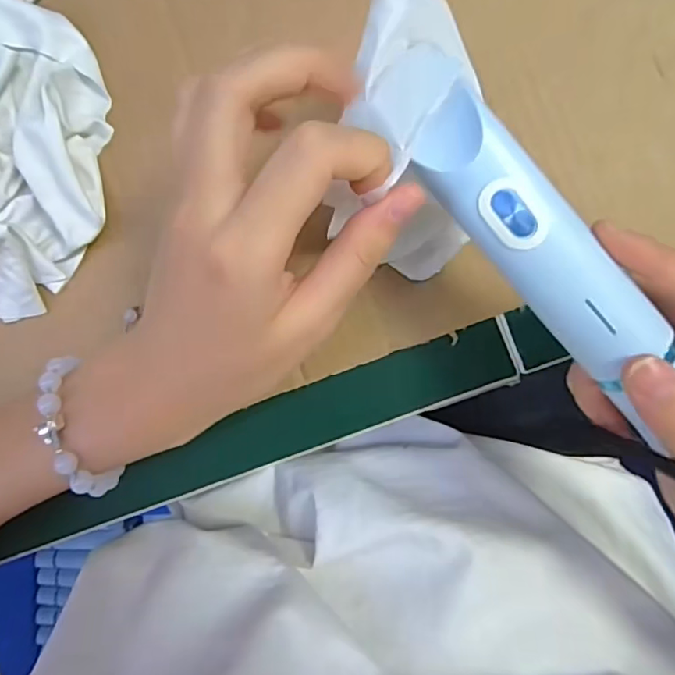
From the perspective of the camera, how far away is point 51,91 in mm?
226

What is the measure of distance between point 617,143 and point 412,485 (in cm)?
20.5

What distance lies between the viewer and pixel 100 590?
0.250 metres

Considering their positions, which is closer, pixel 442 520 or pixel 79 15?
pixel 79 15

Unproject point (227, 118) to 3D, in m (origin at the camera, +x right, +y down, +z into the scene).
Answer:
(-0.031, -0.061, 0.144)

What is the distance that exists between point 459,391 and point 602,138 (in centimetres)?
13.8

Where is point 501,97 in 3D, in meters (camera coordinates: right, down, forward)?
(0.077, -0.115, 0.258)

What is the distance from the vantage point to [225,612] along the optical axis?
0.263m

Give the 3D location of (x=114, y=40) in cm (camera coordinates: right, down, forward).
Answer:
(-10.9, -14.5, 24.7)

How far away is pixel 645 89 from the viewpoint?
0.864 ft

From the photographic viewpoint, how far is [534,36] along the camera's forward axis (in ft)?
0.840

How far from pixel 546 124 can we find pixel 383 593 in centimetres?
25.3

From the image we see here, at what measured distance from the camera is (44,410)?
200mm

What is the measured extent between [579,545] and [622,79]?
0.812 feet

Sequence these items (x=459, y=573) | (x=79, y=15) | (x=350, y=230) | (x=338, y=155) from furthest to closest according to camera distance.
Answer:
(x=459, y=573), (x=79, y=15), (x=350, y=230), (x=338, y=155)

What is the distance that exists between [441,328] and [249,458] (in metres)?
0.112

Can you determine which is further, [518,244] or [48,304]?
[48,304]

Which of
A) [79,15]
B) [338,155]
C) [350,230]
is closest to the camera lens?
[338,155]

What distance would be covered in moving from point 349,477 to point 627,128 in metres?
0.230

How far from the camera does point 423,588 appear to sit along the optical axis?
0.308 meters

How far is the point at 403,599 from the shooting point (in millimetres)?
309

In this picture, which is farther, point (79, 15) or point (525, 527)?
point (525, 527)

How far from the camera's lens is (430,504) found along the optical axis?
31.6cm
